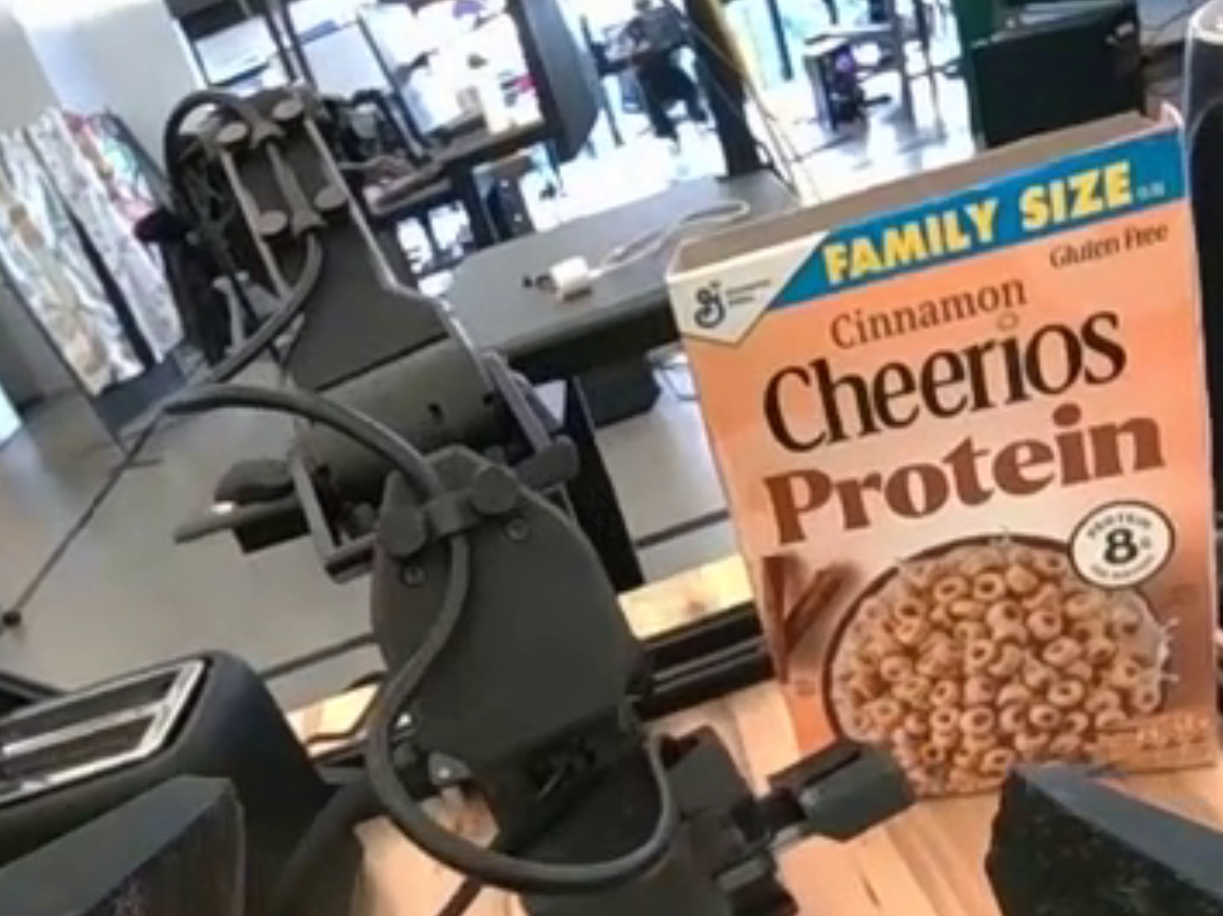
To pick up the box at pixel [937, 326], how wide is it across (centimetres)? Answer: ~20.2 centimeters
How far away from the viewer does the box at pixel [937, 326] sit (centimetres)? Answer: ~46.4 centimeters
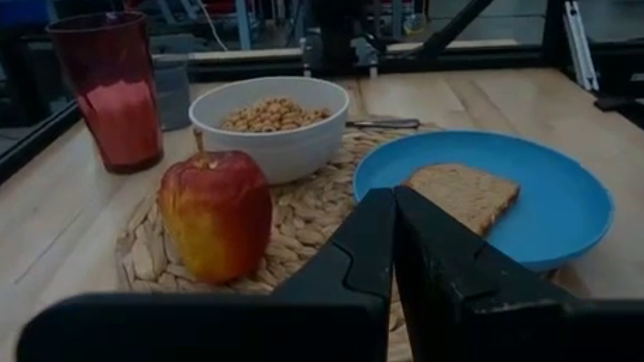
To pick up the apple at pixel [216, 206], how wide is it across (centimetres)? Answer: ~7.6 centimeters
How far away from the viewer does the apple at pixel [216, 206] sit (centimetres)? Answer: ~28.4 centimeters
